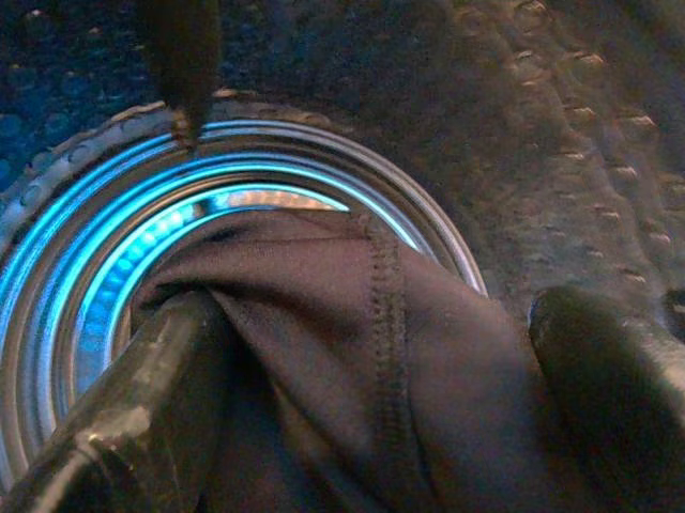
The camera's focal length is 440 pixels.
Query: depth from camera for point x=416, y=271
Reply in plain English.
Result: From the viewpoint of this photo, point x=416, y=271 is 82 millimetres away.
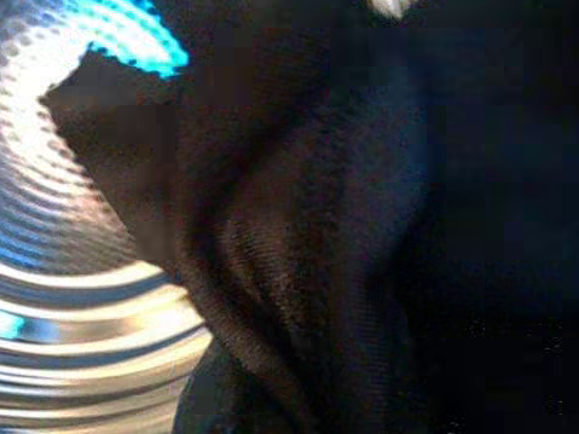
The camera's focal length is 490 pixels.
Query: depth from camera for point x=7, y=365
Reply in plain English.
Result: From the viewpoint of this photo, point x=7, y=365 is 423 millimetres away.
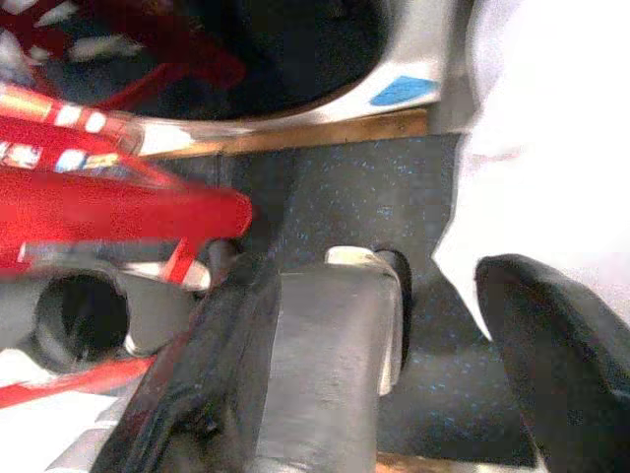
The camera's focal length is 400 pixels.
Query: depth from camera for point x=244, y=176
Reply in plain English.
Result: From the viewpoint of this photo, point x=244, y=176 is 683 millimetres away.
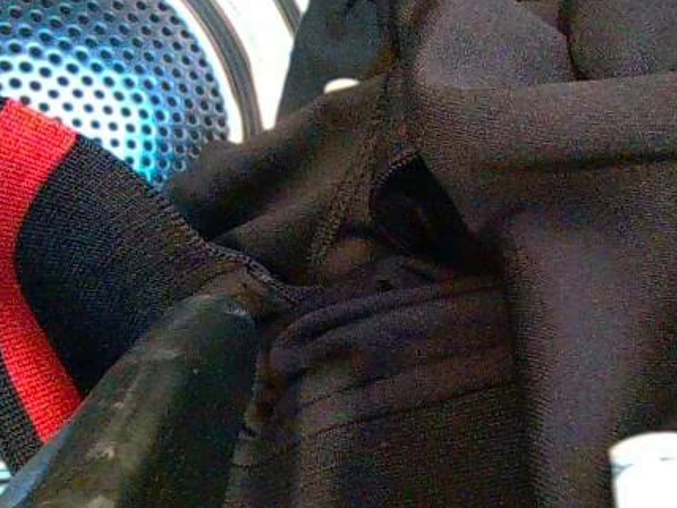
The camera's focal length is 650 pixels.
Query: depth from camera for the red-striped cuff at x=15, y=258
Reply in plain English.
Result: From the viewpoint of this photo, the red-striped cuff at x=15, y=258 is 110 millimetres away.
